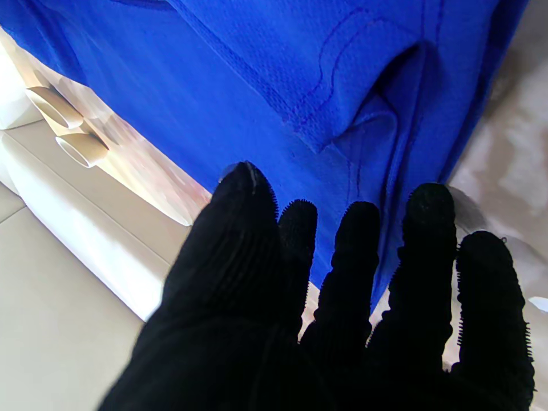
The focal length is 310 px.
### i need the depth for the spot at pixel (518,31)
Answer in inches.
approximately 2.9 inches

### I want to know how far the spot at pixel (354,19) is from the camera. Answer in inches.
approximately 3.6 inches

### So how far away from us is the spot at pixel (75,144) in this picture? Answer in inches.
approximately 26.2 inches

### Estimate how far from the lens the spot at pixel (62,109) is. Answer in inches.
approximately 28.3 inches

